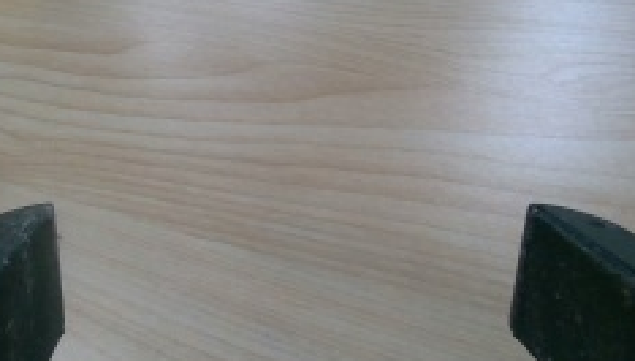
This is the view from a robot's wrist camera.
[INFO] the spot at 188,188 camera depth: 17 centimetres
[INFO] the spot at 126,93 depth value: 20 centimetres
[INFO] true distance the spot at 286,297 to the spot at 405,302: 3 centimetres
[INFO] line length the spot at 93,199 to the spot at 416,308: 9 centimetres
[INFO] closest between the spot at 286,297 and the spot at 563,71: the spot at 286,297
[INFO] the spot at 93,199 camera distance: 17 centimetres
